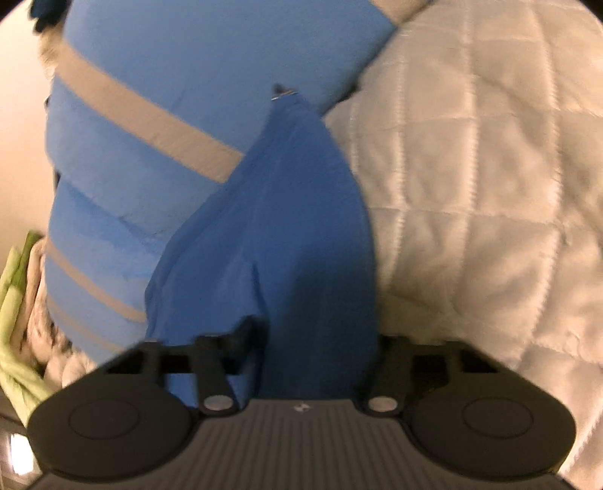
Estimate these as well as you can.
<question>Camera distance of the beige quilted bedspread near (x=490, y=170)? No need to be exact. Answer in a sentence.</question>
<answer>Seen from the camera, the beige quilted bedspread near (x=490, y=170) lies at a depth of 94 millimetres.</answer>
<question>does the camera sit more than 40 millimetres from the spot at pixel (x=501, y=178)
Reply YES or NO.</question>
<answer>YES</answer>
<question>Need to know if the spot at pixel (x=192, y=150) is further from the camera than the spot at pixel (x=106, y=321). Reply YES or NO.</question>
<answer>NO</answer>
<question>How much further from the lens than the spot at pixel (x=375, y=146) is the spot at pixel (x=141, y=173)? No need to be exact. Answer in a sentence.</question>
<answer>From the camera, the spot at pixel (x=141, y=173) is more distant than the spot at pixel (x=375, y=146) by 106 millimetres.</answer>
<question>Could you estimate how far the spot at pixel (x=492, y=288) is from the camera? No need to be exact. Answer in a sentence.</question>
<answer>The distance from the camera to the spot at pixel (x=492, y=288) is 91 millimetres.</answer>
